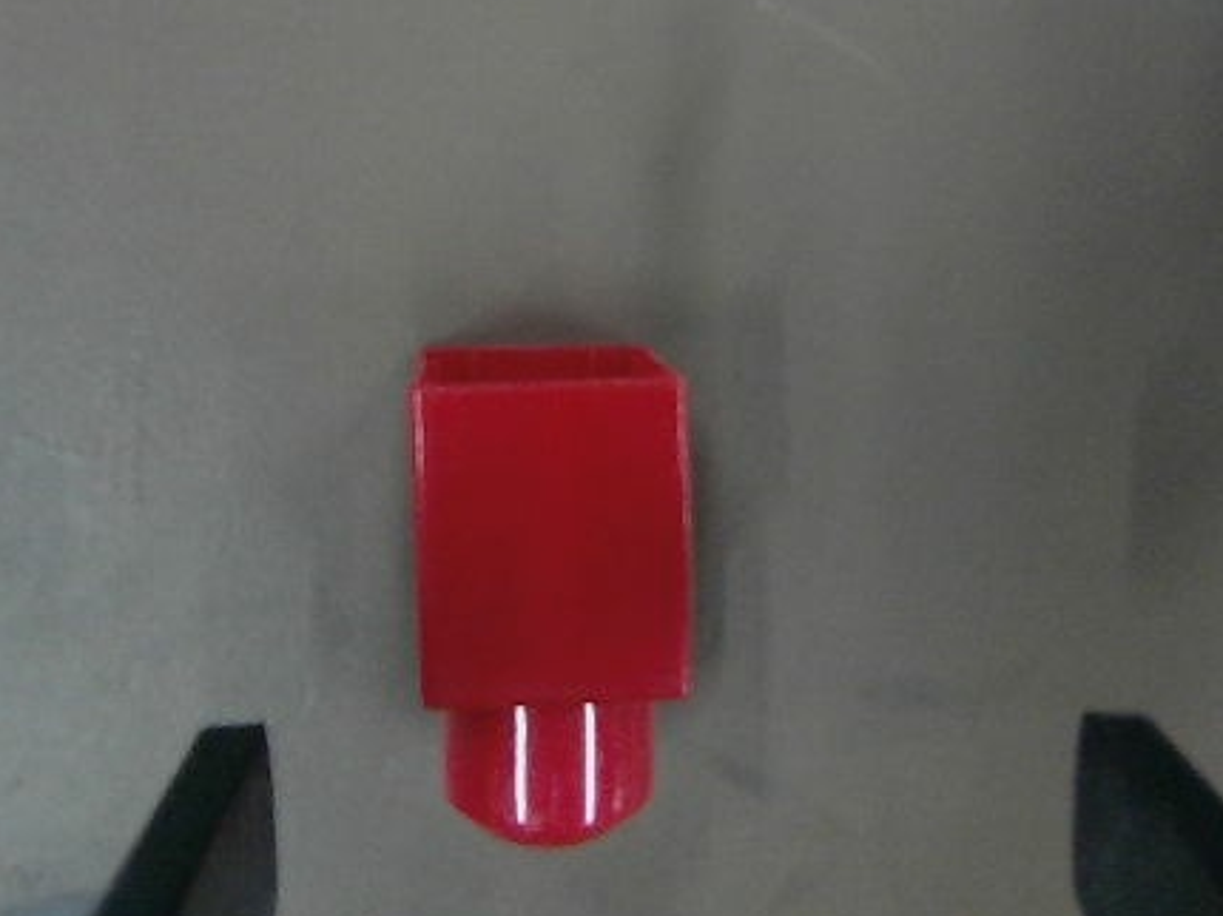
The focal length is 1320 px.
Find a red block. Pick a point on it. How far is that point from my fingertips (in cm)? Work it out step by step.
Where the fingertips would meet: at (667, 753), depth ≈ 16.0 cm
Red block: at (547, 450), depth ≈ 14.5 cm
Forward = object depth - fingertip depth = 14.5 - 16.0 = -1.5 cm
Right of the fingertips ≈ -1.4 cm
Down from the fingertips ≈ -3.9 cm
Total distance = √(forward² + right² + down²) = √((-1.5)² + (-1.4)² + (-3.9)²) = 4.4 cm
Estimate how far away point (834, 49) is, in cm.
17.5
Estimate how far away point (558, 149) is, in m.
0.17
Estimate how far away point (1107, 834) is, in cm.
13.7
